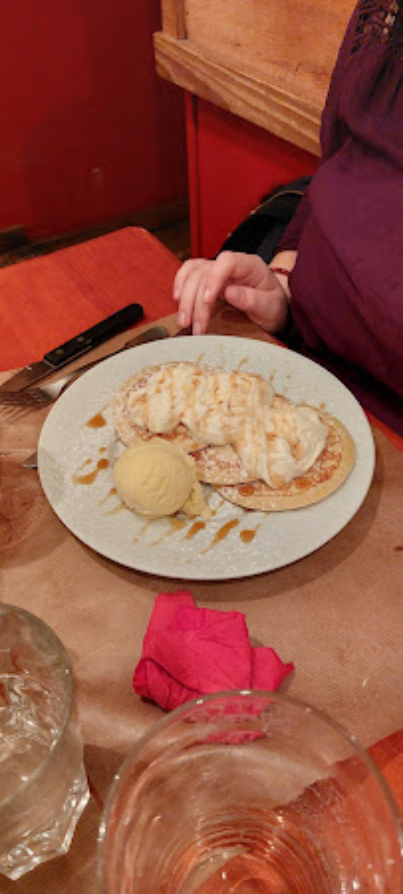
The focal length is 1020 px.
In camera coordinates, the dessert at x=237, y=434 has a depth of 859mm.
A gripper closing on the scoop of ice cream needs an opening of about 59mm.
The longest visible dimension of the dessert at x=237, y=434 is 202mm.
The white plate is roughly 264mm across.
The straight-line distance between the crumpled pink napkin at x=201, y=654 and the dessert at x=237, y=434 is 223mm.
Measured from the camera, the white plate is 799mm away.
